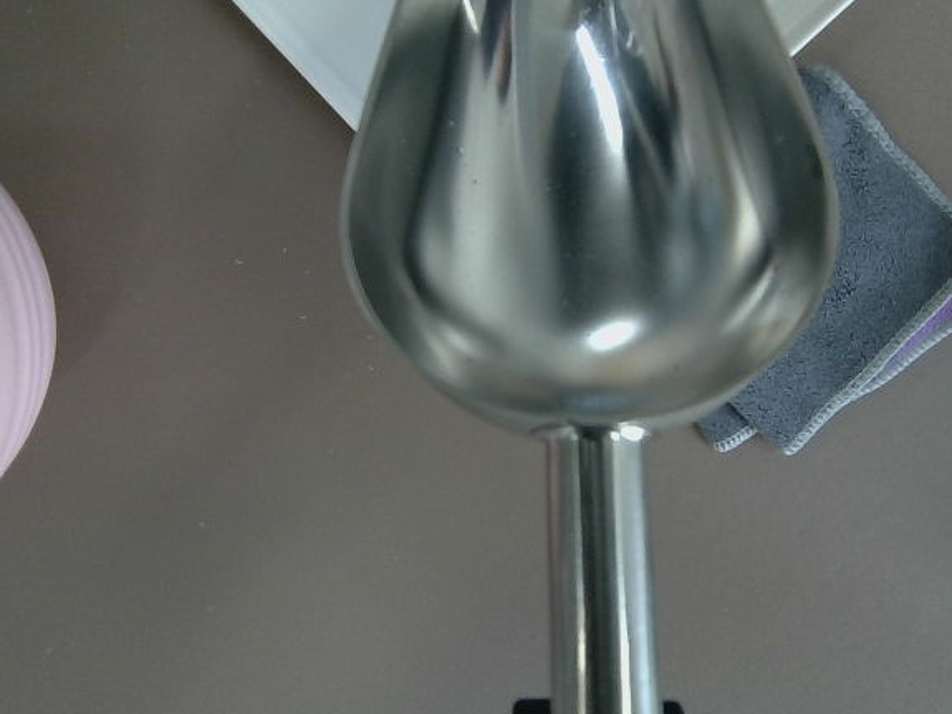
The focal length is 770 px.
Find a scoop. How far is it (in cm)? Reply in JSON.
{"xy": [590, 194], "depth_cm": 13.5}
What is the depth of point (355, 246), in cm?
14.7
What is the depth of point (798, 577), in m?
0.361
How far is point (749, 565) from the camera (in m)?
0.359
